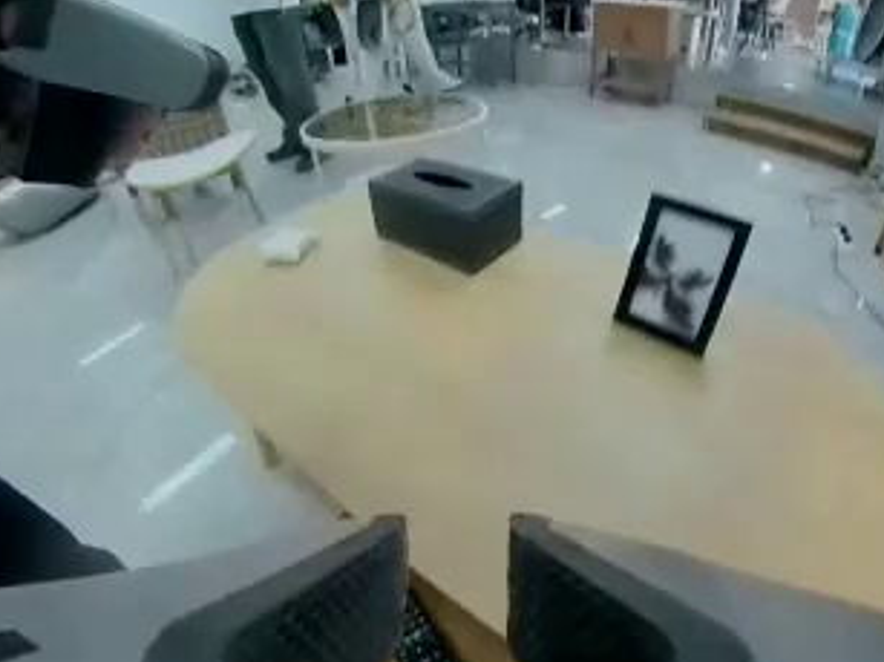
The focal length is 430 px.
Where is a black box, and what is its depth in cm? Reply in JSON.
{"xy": [456, 217], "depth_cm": 54.7}
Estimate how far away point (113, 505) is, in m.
0.783
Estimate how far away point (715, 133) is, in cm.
253.1
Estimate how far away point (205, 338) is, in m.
0.513
